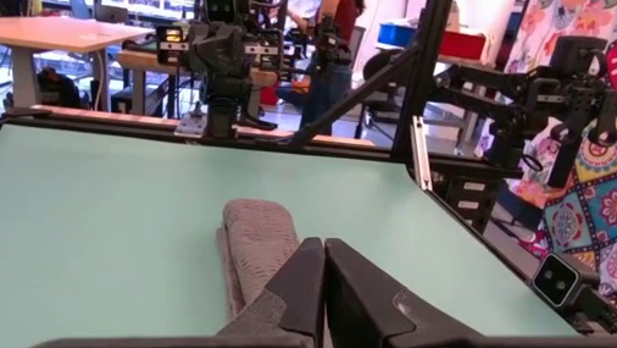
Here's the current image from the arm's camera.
Could you check which is nearer to the camera, the spot at pixel [306, 300] or the spot at pixel [413, 65]?
Options: the spot at pixel [413, 65] | the spot at pixel [306, 300]
the spot at pixel [306, 300]
From the camera, how far is the spot at pixel [612, 165]?
Options: 1903 mm | 4526 mm | 6980 mm | 2935 mm
1903 mm
Can you estimate how far the spot at pixel [545, 204] is from the spot at pixel [376, 319]?
Options: 2656 mm | 1286 mm
2656 mm
The spot at pixel [506, 21] — depth?
Options: 2265 mm | 921 mm | 1444 mm | 3551 mm
3551 mm
